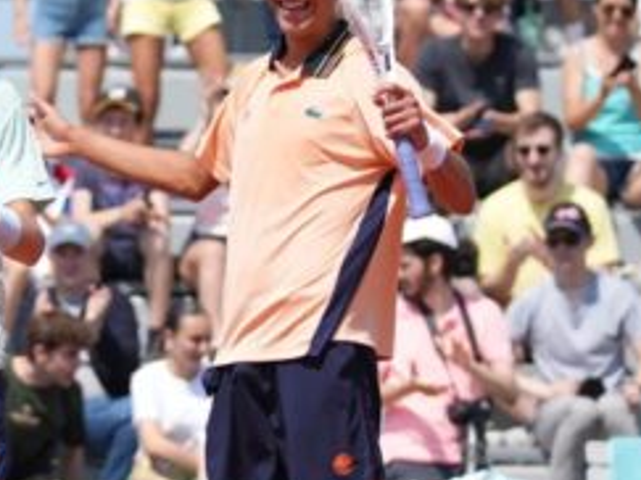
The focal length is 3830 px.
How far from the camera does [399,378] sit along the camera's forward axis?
14656 mm

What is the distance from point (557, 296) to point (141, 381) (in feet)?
5.82

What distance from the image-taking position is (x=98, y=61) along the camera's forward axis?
17.6m

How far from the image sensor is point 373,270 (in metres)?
8.91

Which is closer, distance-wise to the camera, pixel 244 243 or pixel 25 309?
pixel 244 243

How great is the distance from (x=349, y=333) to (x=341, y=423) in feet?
0.69

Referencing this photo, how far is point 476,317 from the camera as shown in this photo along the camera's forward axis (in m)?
15.3

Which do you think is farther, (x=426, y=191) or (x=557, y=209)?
(x=557, y=209)

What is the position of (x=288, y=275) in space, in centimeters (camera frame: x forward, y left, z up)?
(887, 7, -8)

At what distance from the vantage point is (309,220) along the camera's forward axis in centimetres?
888

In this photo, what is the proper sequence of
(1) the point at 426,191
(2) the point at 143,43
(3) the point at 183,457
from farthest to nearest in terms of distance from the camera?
(2) the point at 143,43, (3) the point at 183,457, (1) the point at 426,191

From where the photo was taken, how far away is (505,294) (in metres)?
16.2

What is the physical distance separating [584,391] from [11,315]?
244 cm

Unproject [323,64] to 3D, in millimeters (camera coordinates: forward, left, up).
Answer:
(8980, -6, 411)

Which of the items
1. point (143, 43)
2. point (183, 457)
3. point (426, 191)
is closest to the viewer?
point (426, 191)

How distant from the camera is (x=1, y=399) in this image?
911 cm

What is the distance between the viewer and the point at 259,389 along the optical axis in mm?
8850

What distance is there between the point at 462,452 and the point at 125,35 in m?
3.49

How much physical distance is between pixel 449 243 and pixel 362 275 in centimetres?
650

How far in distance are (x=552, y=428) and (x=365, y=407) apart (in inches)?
251

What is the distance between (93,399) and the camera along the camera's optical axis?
1555 centimetres

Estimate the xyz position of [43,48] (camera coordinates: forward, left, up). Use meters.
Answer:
(17.55, 1.27, 0.88)

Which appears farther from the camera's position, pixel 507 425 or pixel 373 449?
pixel 507 425
